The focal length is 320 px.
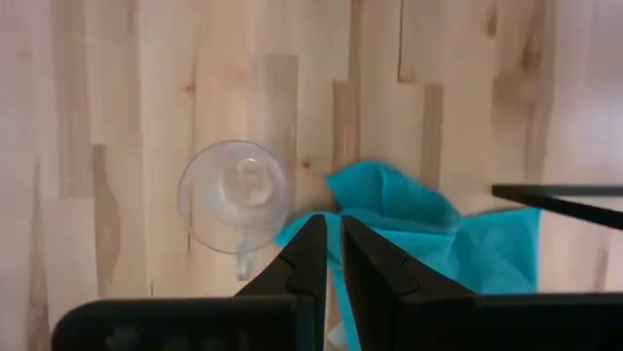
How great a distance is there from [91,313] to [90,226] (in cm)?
30.1

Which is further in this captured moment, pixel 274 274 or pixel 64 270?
pixel 64 270

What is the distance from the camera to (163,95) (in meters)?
0.271

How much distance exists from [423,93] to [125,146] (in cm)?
26.8

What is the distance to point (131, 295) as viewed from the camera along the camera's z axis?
0.951ft

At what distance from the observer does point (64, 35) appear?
26.1 centimetres

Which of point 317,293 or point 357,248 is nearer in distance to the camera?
point 317,293

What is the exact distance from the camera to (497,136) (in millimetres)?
291

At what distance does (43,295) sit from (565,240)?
1.624ft

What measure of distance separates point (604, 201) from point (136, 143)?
441 millimetres

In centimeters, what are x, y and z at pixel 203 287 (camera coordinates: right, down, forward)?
(-9.8, 10.3, 29.3)

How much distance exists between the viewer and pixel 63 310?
288 millimetres

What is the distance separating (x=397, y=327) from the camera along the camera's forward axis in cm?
6.3

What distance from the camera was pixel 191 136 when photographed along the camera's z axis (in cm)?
27.7

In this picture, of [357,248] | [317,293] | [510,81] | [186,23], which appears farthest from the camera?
[510,81]

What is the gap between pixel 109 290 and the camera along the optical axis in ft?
0.945

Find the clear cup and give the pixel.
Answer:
(238,196)

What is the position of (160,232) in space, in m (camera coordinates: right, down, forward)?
(-0.134, 0.052, 0.285)

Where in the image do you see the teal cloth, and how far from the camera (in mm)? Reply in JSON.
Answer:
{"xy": [428, 229], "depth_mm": 251}
